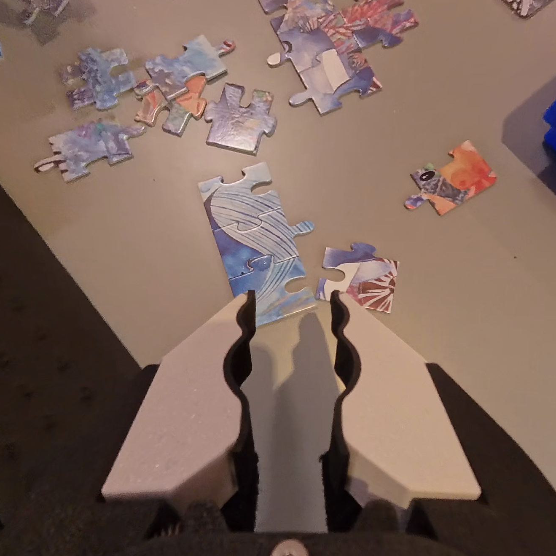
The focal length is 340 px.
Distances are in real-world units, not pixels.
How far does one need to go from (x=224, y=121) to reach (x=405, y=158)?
0.403 ft

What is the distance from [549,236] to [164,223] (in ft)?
0.802

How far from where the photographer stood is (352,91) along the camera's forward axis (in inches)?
9.89

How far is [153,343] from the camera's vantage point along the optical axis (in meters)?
0.206

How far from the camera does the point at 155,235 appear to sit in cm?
22.7

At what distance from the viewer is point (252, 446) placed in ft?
0.585

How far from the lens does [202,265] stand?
219mm

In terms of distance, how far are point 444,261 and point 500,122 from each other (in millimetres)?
106

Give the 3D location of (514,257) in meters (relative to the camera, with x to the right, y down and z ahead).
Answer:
(0.149, -0.012, 0.210)

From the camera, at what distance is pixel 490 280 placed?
20.7 centimetres

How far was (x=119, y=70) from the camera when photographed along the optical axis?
10.37 inches

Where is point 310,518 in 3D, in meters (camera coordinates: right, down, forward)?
(0.018, 0.135, 0.171)

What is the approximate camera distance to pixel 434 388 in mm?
80

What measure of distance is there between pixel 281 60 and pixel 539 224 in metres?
0.204

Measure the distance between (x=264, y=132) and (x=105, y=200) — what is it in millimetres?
114

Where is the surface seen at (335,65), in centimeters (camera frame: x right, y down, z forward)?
(4.0, -14.2, 25.6)

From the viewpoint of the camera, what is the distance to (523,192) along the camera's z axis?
0.223 meters

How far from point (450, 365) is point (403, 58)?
0.694 feet
